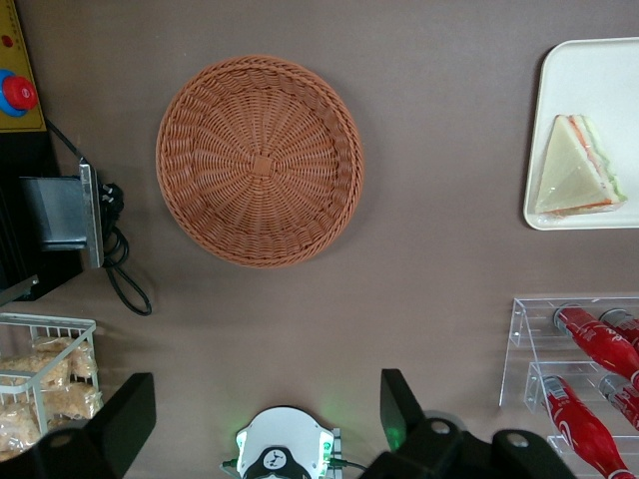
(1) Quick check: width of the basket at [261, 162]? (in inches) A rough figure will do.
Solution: 11
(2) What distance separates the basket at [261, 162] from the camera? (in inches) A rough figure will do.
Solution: 23
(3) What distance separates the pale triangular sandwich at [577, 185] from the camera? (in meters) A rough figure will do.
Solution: 0.51
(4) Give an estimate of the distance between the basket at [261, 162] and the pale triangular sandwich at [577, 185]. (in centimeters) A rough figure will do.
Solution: 44
